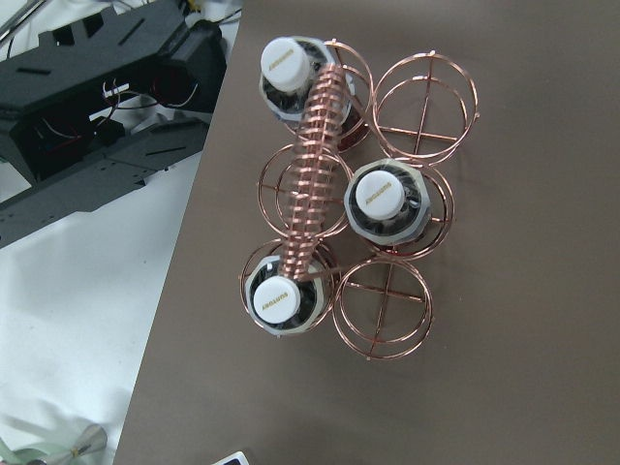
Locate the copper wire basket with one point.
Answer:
(383, 306)

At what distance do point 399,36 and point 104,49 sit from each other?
0.34 metres

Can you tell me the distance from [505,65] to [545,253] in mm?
205

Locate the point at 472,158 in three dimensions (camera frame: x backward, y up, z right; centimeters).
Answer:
(-48.8, 8.3, 17.5)

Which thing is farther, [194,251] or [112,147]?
[194,251]

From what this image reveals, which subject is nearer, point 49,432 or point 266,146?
point 266,146

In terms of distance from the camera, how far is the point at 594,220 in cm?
46.7

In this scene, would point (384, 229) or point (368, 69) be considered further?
point (368, 69)

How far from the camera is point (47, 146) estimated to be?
0.56 meters

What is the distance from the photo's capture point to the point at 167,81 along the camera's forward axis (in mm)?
554

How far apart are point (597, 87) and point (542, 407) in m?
0.34

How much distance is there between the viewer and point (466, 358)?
0.49 meters

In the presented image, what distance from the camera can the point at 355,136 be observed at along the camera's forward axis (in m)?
0.51

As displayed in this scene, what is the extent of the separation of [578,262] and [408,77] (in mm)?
268

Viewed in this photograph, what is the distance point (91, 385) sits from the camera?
2.154ft

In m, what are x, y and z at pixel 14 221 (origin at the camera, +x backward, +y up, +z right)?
(-0.568, 0.017, -0.375)

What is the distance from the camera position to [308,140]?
0.36 m

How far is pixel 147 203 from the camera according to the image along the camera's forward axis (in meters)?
0.65
